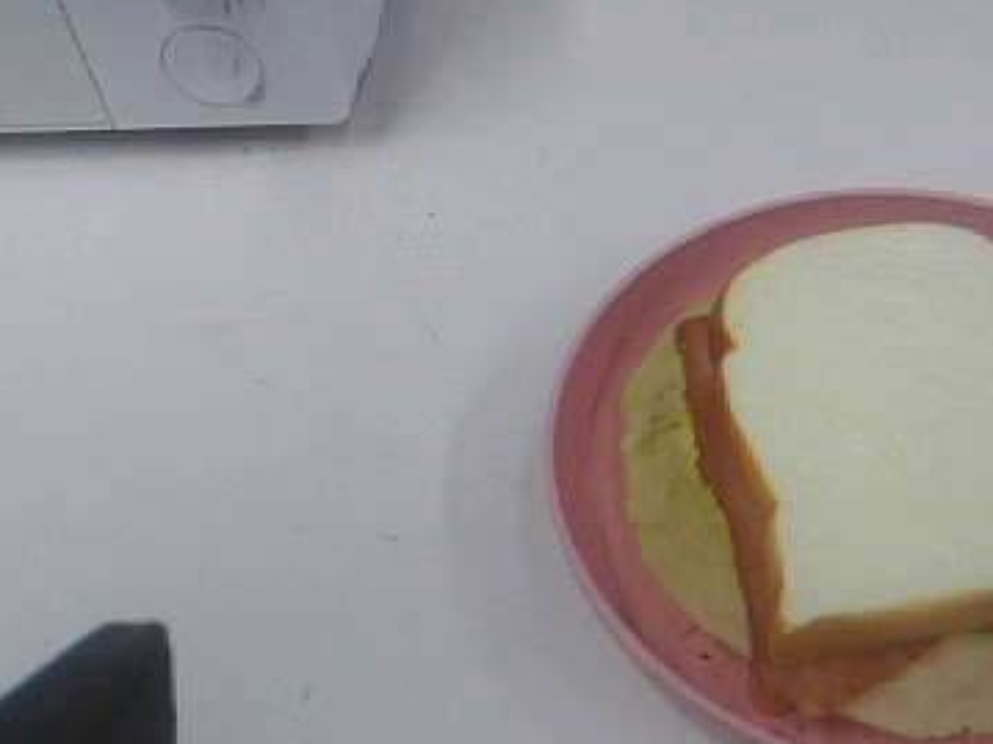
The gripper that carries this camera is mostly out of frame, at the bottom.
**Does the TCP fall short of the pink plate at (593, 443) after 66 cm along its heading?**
no

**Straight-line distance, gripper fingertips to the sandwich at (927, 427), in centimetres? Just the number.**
27.2

